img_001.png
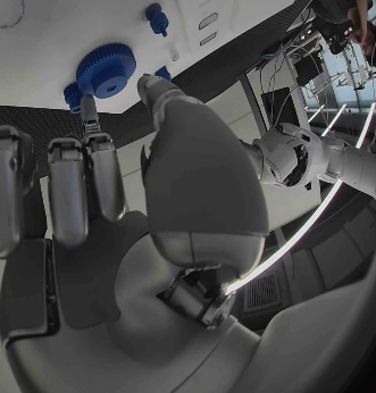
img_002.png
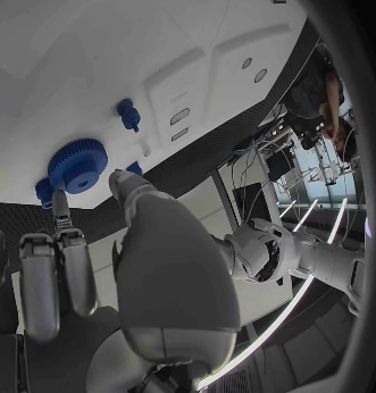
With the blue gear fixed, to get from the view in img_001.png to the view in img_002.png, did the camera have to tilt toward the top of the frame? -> yes
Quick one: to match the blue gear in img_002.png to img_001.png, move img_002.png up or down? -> up
